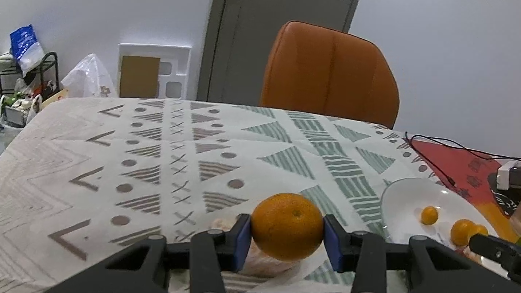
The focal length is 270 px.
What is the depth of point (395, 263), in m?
0.09
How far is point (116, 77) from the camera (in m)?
1.30
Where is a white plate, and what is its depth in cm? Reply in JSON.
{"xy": [404, 199], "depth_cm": 31.5}
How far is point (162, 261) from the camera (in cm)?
7.9
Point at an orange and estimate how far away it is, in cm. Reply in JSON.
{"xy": [286, 222], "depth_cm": 12.5}
